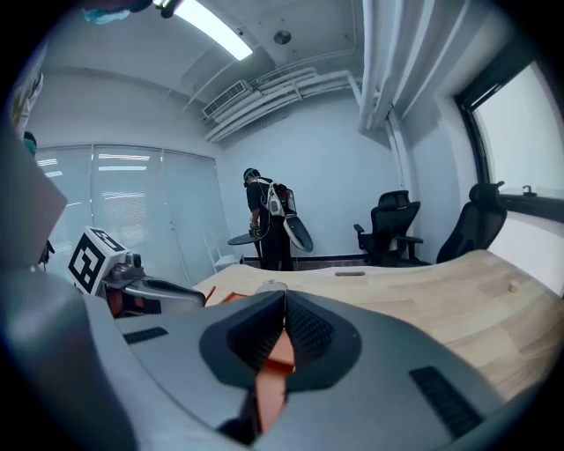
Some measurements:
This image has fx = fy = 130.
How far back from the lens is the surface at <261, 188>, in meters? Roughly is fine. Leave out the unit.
1.41
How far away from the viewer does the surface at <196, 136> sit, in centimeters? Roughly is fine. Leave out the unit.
205
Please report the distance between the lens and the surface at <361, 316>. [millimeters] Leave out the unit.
70
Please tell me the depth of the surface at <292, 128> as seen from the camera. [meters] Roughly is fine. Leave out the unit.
2.01
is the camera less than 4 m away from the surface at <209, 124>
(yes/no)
yes
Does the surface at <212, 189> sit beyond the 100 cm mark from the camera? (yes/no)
yes
